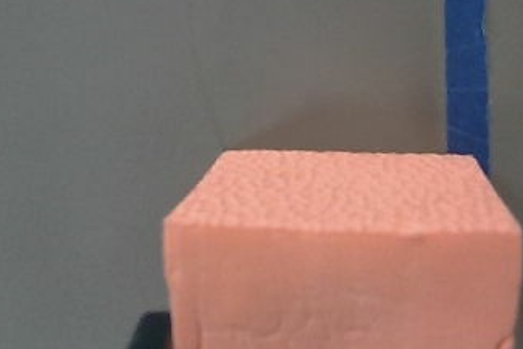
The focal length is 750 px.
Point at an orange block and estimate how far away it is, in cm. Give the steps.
Position in the image: (344, 285)
Edges: (171, 302), (517, 302)
Size in pixels = 517 − 171 = 346 px
Real size ≈ 5.6 cm
Distance = focal length × real size ÷ size in pixels = 750 × 5.6 ÷ 346 = 12.1 cm
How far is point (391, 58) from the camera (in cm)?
17.8
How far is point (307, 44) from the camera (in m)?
0.18
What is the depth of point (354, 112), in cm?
18.0
